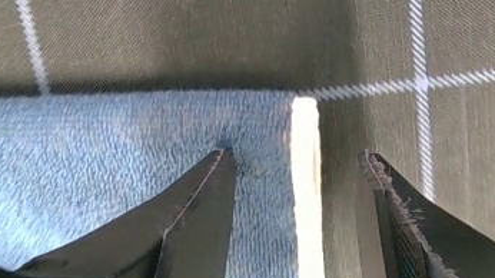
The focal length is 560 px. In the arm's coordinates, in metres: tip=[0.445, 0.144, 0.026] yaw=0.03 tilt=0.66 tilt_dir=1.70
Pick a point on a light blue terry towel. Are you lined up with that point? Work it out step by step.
Light blue terry towel: pixel (9, 178)
Going straight down, the gripper lands at: (293, 164)
Offset right in the picture ≈ -0.082 m
Offset up in the picture ≈ -0.007 m
Picture right, in the arm's axes = (cos(yaw), sin(yaw)) = (cos(0.03), sin(0.03)) = (1.000, 0.030)
Picture up, in the arm's axes = (-sin(yaw), cos(yaw)) = (-0.030, 1.000)
Move = offset right × picture right + offset up × picture up = -0.082 × (1.000, 0.030) + (-0.007) × (-0.030, 1.000) = (-0.082, -0.009) m
Target = tip + move = (0.445, 0.144) + (-0.082, -0.009) = (0.363, 0.135) m
Distance to move = √((-0.082)² + (-0.009)²) = 0.082 m
Lined up (within 0.02 m)? 0.082 ≥ 0.02, so no
